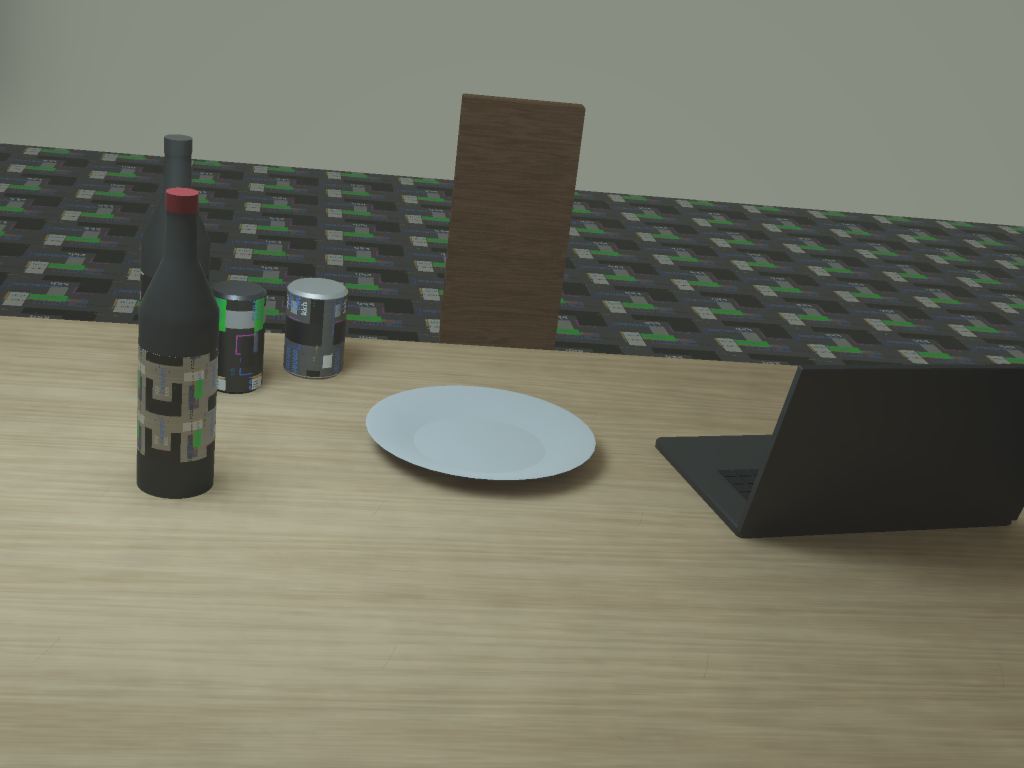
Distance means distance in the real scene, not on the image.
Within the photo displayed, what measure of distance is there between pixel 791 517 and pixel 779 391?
1.457 ft

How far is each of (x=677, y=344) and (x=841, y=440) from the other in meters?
3.058

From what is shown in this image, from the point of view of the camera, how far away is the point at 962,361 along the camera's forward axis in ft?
14.986

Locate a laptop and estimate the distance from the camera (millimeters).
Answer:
[870, 453], 1382 millimeters

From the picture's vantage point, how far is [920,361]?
4.518 meters

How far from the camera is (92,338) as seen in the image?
5.685 feet

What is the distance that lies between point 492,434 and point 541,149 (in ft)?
6.072

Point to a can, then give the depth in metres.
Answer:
(315, 328), 1.658 metres

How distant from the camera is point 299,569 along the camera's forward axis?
1.255 meters

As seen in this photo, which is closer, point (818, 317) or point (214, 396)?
point (214, 396)

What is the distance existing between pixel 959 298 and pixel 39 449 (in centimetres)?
446.9

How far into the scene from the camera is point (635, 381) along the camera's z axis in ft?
5.925

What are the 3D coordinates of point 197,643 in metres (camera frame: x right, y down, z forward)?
(-0.258, 0.213, 1.125)

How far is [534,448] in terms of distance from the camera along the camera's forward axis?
155.7 centimetres

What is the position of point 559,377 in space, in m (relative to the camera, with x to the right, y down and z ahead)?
(0.062, -0.008, 1.788)

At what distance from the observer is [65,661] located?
1.082m

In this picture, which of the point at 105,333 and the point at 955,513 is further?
the point at 105,333

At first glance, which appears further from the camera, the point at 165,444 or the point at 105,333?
the point at 105,333

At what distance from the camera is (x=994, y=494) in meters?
1.474
